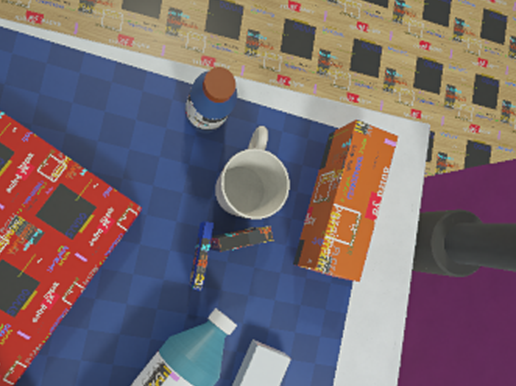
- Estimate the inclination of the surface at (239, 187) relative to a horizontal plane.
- about 0 degrees
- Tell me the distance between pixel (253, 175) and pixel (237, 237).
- about 11 centimeters
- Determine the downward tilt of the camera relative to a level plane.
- about 74 degrees
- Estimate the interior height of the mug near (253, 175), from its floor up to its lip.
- about 7 centimeters
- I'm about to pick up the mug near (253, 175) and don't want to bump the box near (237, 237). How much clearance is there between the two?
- about 1 centimeter
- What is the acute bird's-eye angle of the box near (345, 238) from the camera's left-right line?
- about 74 degrees
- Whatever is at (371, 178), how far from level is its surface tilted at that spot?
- about 0 degrees
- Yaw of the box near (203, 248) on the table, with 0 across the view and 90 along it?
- about 80 degrees
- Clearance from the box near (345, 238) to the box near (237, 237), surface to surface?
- about 6 centimeters
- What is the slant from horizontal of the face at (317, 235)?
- about 89 degrees
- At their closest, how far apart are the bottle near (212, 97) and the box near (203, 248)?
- about 11 centimeters
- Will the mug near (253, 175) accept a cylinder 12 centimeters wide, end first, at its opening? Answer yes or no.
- no
